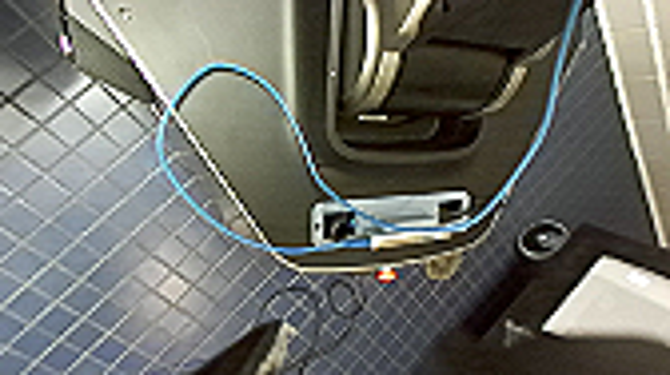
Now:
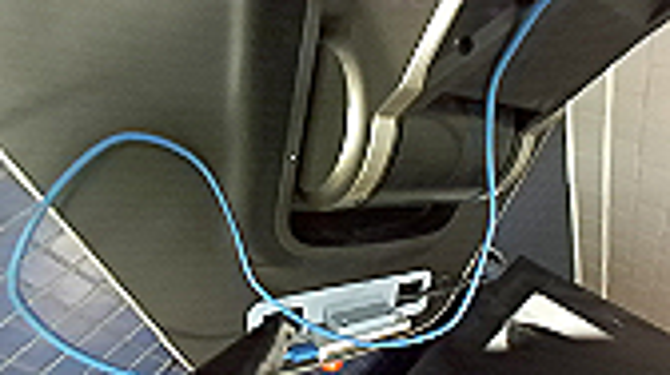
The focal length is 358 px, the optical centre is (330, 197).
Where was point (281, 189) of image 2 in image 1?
[328, 98]
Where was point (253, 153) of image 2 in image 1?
[306, 74]
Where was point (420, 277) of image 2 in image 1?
[459, 197]
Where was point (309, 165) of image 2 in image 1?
[346, 77]
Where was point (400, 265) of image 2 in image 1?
[439, 182]
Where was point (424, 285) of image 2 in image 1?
[464, 205]
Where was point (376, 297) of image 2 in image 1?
[420, 208]
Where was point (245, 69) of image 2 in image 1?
[295, 13]
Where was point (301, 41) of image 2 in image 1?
out of view
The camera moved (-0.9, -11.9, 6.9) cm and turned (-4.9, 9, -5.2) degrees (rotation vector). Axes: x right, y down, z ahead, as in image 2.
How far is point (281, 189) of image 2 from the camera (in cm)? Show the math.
In image 1: (328, 98)
Lens distortion: small
Corrected for the turn = (328, 98) rotated by (4.9, -9, 5.2) degrees = (281, 60)
Parallax in y = 60 - 189 = -129 px
Pixels from centre = 60 - 197 = -137 px
Depth = (focal length * move down - pixels from centre * move ahead) / parallax = (358 * (-11.9) - (-137) * 6.9) / (-129) = (-4260.2 - (-945.3)) / (-129) = -3314.9 / (-129) = 25.7 cm
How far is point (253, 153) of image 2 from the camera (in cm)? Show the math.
In image 1: (306, 74)
Lens distortion: small
Corrected for the turn = (306, 74) rotated by (4.9, -9, 5.2) degrees = (260, 31)
Parallax in y = 31 - 153 = -122 px
Pixels from centre = 31 - 197 = -166 px
Depth = (focal length * move down - pixels from centre * move ahead) / parallax = (358 * (-11.9) - (-166) * 6.9) / (-122) = (-4260.2 - (-1145.4)) / (-122) = -3114.8 / (-122) = 25.5 cm
